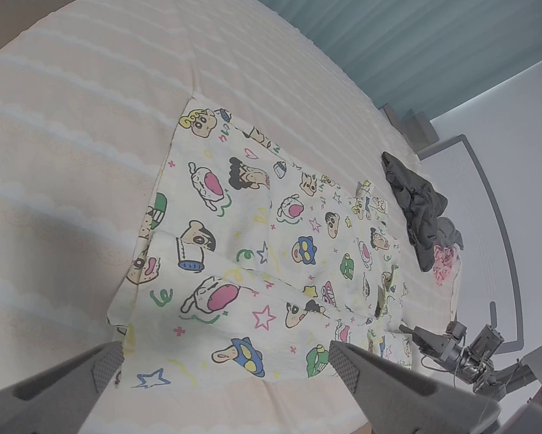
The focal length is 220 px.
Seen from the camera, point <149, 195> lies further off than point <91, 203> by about 4 centimeters.
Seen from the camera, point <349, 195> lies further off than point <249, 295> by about 28 centimeters.
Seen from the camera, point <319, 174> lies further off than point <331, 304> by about 13 centimeters.
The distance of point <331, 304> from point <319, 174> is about 23 centimeters.
